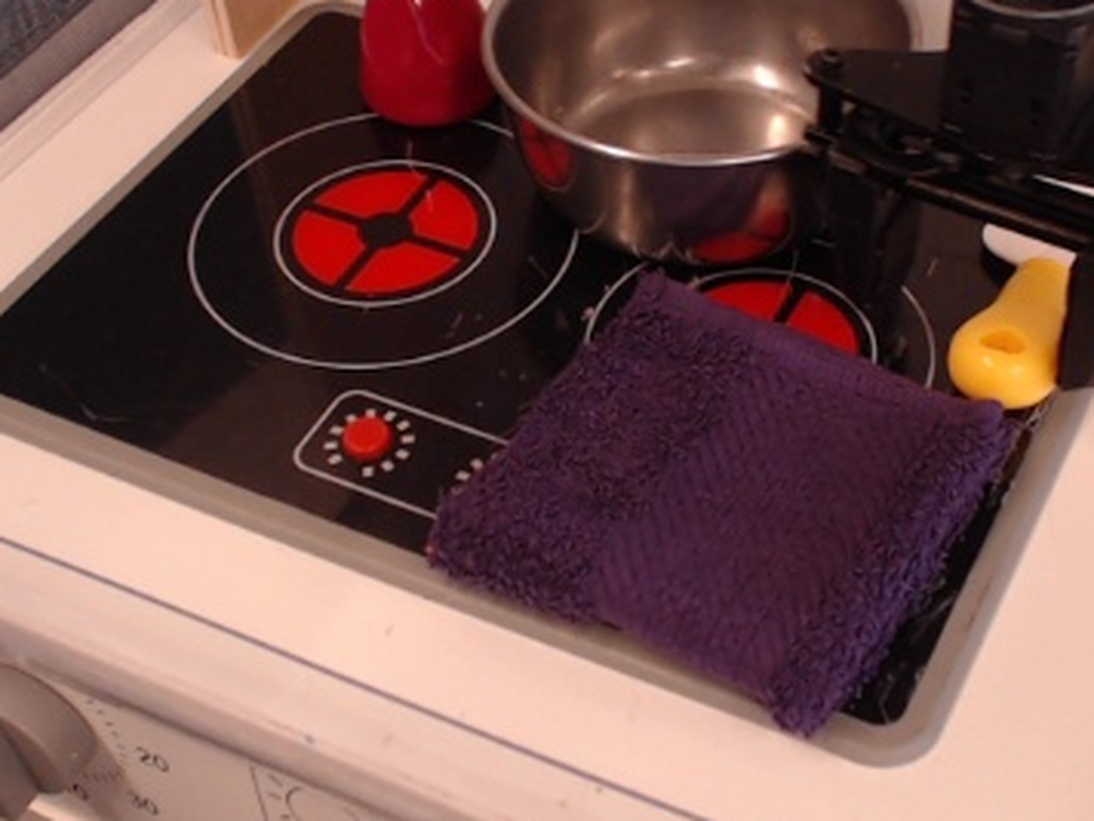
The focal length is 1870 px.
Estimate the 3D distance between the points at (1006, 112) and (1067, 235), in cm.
3.8
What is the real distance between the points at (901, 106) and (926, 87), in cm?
0.9
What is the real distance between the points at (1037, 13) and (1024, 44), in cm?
1.6
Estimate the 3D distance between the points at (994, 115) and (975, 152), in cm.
1.0
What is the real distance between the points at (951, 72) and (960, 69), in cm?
0.3
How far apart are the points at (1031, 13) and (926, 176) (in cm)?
7.0
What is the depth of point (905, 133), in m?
0.450
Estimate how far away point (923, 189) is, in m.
0.446
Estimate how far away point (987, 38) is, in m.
0.399
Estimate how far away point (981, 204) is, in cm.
44.0
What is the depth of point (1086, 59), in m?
0.403
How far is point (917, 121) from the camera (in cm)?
42.6
